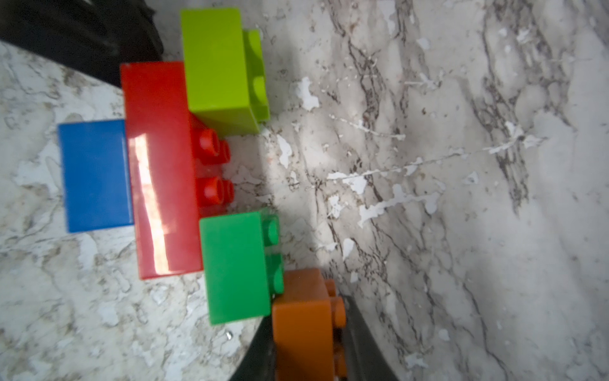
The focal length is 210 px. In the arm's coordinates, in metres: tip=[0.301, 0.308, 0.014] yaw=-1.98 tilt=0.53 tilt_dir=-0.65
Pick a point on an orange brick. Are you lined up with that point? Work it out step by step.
Orange brick: pixel (303, 326)
Spot straight below the gripper: (307, 310)
Error right in the picture ≈ -0.005 m
Error up in the picture ≈ 0.007 m (as if seen from straight overhead; perspective puts the point's pixel below the landing spot)
Picture right, in the arm's axes = (cos(yaw), sin(yaw)) = (cos(-1.98), sin(-1.98)) = (-0.398, -0.917)
Picture up, in the arm's axes = (-sin(yaw), cos(yaw)) = (0.917, -0.398)
Move = error right × picture right + error up × picture up = -0.005 × (-0.398, -0.917) + 0.007 × (0.917, -0.398) = (0.008, 0.002) m
New position = tip + move = (0.301, 0.308) + (0.008, 0.002) = (0.309, 0.310) m
Length of the move = √(0.008² + 0.002²) = 0.008 m
Lined up (within 0.02 m)? 0.008 < 0.02, so yes
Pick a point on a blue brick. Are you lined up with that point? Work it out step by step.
Blue brick: pixel (96, 175)
Spot straight below the gripper: (307, 310)
Error right in the picture ≈ -0.073 m
Error up in the picture ≈ 0.052 m
Picture right, in the arm's axes = (cos(yaw), sin(yaw)) = (cos(-1.98), sin(-1.98)) = (-0.398, -0.917)
Picture up, in the arm's axes = (-sin(yaw), cos(yaw)) = (0.917, -0.398)
Move = error right × picture right + error up × picture up = -0.073 × (-0.398, -0.917) + 0.052 × (0.917, -0.398) = (0.077, 0.046) m
New position = tip + move = (0.301, 0.308) + (0.077, 0.046) = (0.378, 0.354) m
Length of the move = √(0.077² + 0.046²) = 0.090 m
Lined up (within 0.02 m)? 0.090 ≥ 0.02, so no
